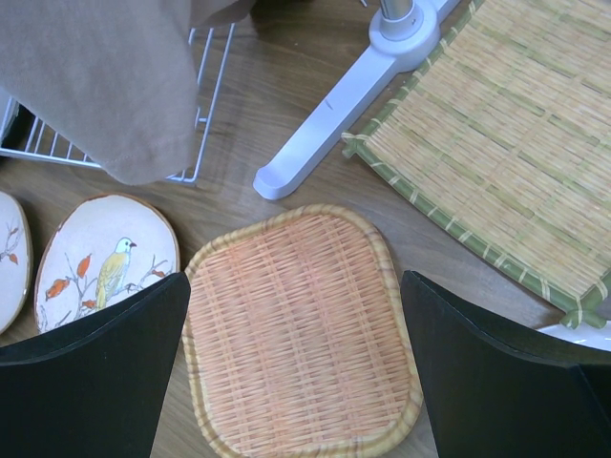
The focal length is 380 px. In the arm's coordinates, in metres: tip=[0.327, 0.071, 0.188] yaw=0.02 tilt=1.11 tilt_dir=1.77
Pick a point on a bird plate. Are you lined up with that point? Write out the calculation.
Bird plate: pixel (115, 247)
Going straight down, the gripper lands at: (371, 294)
Error right in the image ≈ -0.276 m
Error up in the image ≈ 0.058 m
Image right, in the arm's axes = (cos(yaw), sin(yaw)) = (cos(0.02), sin(0.02)) = (1.000, 0.020)
Image up, in the arm's axes = (-sin(yaw), cos(yaw)) = (-0.020, 1.000)
Move = error right × image right + error up × image up = -0.276 × (1.000, 0.020) + 0.058 × (-0.020, 1.000) = (-0.277, 0.052) m
Target = tip + move = (0.327, 0.071) + (-0.277, 0.052) = (0.050, 0.123) m
Distance to move = √((-0.277)² + 0.052²) = 0.282 m
Lined up (within 0.02 m)? 0.282 ≥ 0.02, so no
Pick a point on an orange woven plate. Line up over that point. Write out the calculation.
Orange woven plate: pixel (300, 358)
Going straight down, the gripper lands at: (371, 294)
Error right in the image ≈ -0.064 m
Error up in the image ≈ -0.051 m
Image right, in the arm's axes = (cos(yaw), sin(yaw)) = (cos(0.02), sin(0.02)) = (1.000, 0.020)
Image up, in the arm's axes = (-sin(yaw), cos(yaw)) = (-0.020, 1.000)
Move = error right × image right + error up × image up = -0.064 × (1.000, 0.020) + (-0.051) × (-0.020, 1.000) = (-0.063, -0.052) m
Target = tip + move = (0.327, 0.071) + (-0.063, -0.052) = (0.264, 0.019) m
Distance to move = √((-0.063)² + (-0.052)²) = 0.082 m
Lined up before moving (within 0.02 m)? 0.082 ≥ 0.02, so no
